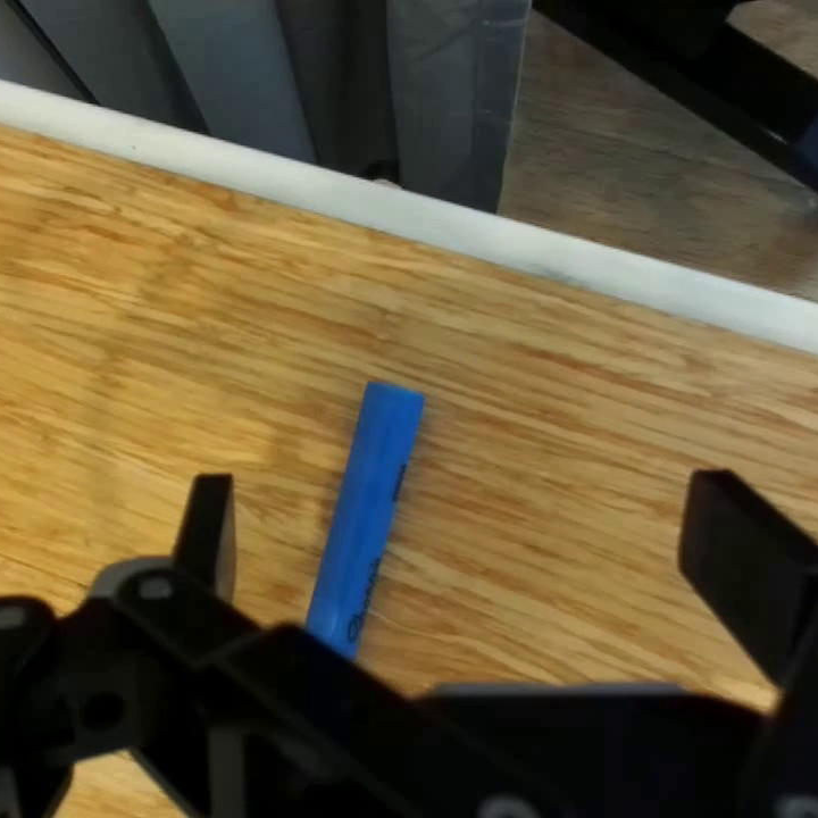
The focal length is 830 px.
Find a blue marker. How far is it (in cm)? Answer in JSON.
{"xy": [389, 422], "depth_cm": 23.8}
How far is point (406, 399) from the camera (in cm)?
24.0
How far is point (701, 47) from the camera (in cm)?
81.4
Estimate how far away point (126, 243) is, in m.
0.272
